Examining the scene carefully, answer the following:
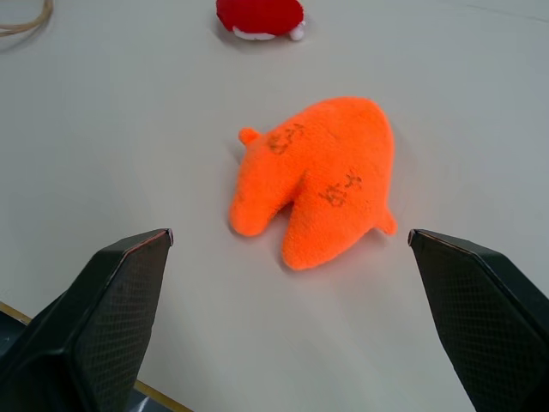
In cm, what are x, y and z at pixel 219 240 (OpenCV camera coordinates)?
(-3.3, 2.2, 21.8)

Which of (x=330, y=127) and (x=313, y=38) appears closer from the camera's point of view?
(x=330, y=127)

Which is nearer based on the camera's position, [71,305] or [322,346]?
[71,305]

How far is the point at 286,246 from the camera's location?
18.8 cm

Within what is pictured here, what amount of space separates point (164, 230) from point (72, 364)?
0.175 feet

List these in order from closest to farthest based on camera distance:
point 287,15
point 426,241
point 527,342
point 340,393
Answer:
1. point 527,342
2. point 426,241
3. point 340,393
4. point 287,15

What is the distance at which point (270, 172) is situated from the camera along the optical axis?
18.6 cm

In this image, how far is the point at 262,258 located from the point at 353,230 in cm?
6.2

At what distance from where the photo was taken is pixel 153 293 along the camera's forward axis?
0.293 feet

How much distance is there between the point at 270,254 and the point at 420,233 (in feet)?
0.41

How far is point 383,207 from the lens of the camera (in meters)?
0.18

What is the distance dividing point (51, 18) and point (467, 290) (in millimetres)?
429

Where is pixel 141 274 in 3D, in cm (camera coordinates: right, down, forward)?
(-3.0, 1.6, 7.9)

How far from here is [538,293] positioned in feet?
0.21

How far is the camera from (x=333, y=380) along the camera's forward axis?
169 millimetres

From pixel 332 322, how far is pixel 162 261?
0.12 m

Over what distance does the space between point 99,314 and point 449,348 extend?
0.08m

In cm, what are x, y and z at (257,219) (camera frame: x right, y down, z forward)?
(-0.7, 0.8, 19.5)

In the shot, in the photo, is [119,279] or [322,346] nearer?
[119,279]

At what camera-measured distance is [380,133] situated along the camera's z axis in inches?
7.45

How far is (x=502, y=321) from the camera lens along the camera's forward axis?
64 mm

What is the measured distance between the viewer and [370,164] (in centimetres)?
18.1

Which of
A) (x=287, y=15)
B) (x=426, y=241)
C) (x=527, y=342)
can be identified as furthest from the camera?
(x=287, y=15)
